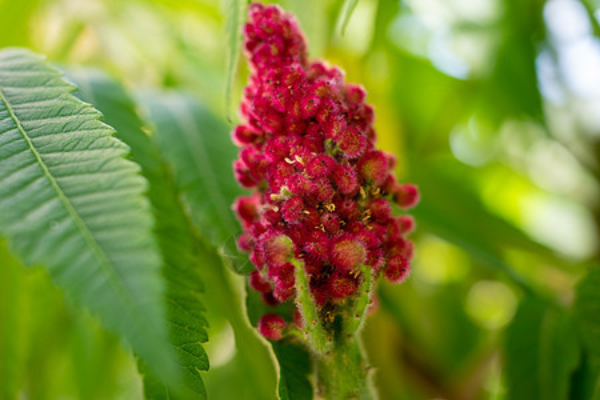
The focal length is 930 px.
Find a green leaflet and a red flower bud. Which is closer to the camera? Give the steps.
Green leaflet: pixel (200, 168), depth: about 28.5 cm
Red flower bud: pixel (347, 254), depth: about 22.5 cm
Depths: 22.5 < 28.5
Answer: red flower bud
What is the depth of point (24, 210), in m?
0.20
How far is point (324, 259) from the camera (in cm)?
23.0
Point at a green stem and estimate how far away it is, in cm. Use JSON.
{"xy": [310, 312], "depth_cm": 22.3}
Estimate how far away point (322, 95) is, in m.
0.24
